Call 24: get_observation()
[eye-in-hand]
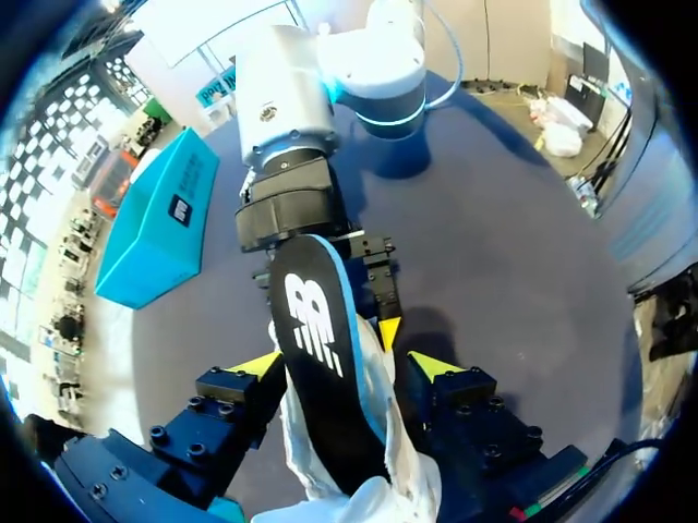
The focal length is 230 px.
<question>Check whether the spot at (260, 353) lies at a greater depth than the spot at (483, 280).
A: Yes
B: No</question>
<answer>A</answer>
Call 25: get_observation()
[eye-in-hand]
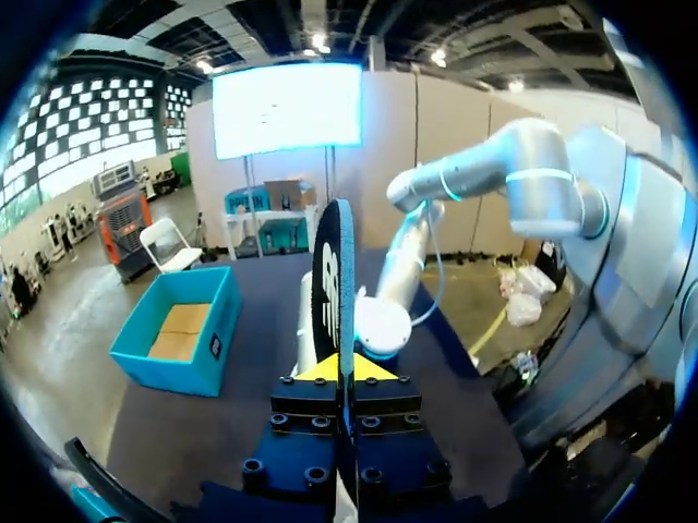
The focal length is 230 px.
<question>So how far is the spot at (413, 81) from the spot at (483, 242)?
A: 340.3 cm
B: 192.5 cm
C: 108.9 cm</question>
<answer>B</answer>
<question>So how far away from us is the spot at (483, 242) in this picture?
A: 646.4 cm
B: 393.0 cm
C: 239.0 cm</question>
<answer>C</answer>
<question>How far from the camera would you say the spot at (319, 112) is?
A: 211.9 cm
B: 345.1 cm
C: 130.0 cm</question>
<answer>C</answer>
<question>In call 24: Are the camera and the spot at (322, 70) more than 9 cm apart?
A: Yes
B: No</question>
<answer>A</answer>
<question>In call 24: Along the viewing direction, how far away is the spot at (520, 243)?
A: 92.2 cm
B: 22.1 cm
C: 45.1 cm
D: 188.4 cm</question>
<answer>B</answer>
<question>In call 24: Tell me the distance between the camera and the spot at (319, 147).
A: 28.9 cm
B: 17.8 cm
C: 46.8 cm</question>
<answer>B</answer>
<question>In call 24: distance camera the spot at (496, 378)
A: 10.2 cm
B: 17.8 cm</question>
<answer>B</answer>
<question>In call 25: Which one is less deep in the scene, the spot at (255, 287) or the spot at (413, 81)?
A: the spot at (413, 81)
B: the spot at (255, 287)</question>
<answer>B</answer>
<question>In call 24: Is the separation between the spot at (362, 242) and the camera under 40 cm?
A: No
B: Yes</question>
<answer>B</answer>
